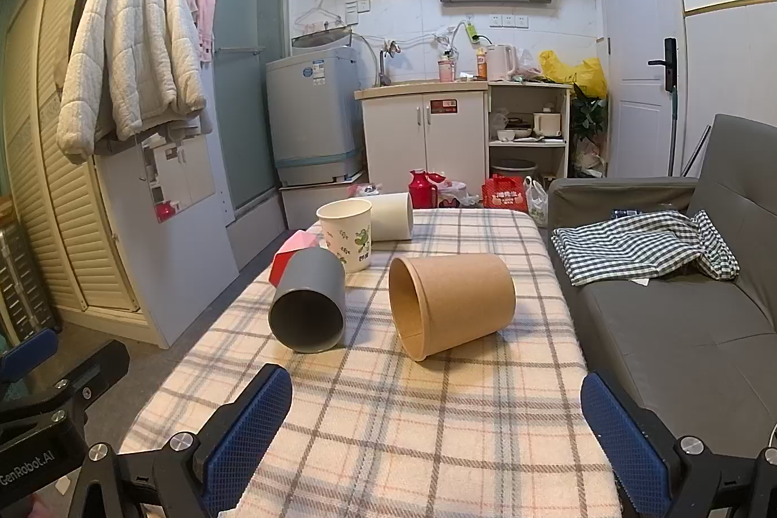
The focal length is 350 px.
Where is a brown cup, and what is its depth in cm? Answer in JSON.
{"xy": [445, 300], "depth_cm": 26.2}
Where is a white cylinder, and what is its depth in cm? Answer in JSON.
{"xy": [392, 211], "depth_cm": 48.8}
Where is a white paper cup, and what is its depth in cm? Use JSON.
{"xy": [345, 221], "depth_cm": 40.3}
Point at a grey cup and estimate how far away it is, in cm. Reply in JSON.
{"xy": [307, 316], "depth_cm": 34.5}
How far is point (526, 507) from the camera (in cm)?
16.8
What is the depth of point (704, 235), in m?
0.800
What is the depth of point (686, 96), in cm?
102.0
